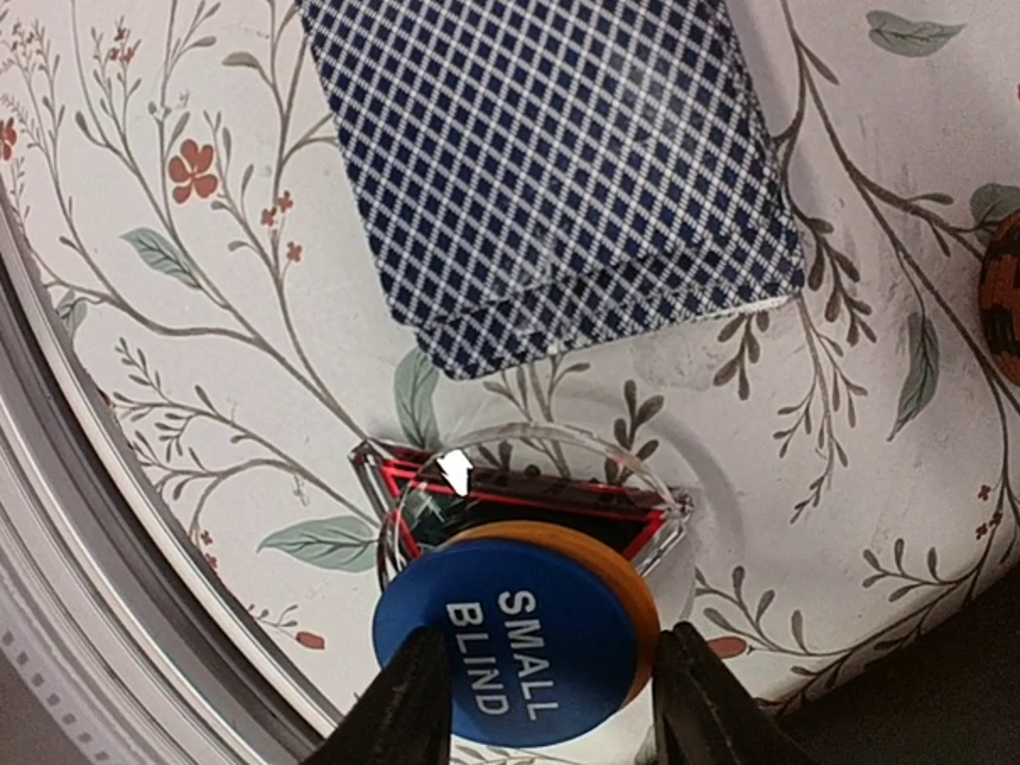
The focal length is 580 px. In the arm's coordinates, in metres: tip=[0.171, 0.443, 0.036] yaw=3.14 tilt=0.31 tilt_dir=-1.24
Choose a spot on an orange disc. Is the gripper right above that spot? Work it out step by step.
Orange disc: pixel (571, 544)
Going straight down, the gripper lands at: (550, 651)
Error right in the image ~ 0.004 m
Error up in the image ~ 0.023 m
Image right, in the arm's axes = (cos(yaw), sin(yaw)) = (cos(3.14), sin(3.14)) = (-1.000, 0.002)
Image up, in the arm's axes = (-sin(yaw), cos(yaw)) = (-0.002, -1.000)
Move = error right * image right + error up * image up = 0.004 * (-1.000, 0.002) + 0.023 * (-0.002, -1.000) = (-0.004, -0.023) m
Goal = tip + move = (0.171, 0.443) + (-0.004, -0.023) = (0.167, 0.420) m
Length of the move = sqrt((-0.004)**2 + (-0.023)**2) = 0.023 m
Lined up (within 0.02 m)? 0.023 >= 0.02, so no
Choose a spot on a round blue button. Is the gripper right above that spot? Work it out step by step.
Round blue button: pixel (542, 645)
Going straight down, the gripper lands at: (550, 651)
Error right in the image ~ -0.001 m
Error up in the image ~ 0.007 m
Image right, in the arm's axes = (cos(yaw), sin(yaw)) = (cos(3.14), sin(3.14)) = (-1.000, 0.002)
Image up, in the arm's axes = (-sin(yaw), cos(yaw)) = (-0.002, -1.000)
Move = error right * image right + error up * image up = -0.001 * (-1.000, 0.002) + 0.007 * (-0.002, -1.000) = (0.001, -0.007) m
Goal = tip + move = (0.171, 0.443) + (0.001, -0.007) = (0.172, 0.436) m
Length of the move = sqrt(0.001**2 + (-0.007)**2) = 0.007 m
Lined up (within 0.02 m)? 0.007 < 0.02, so yes
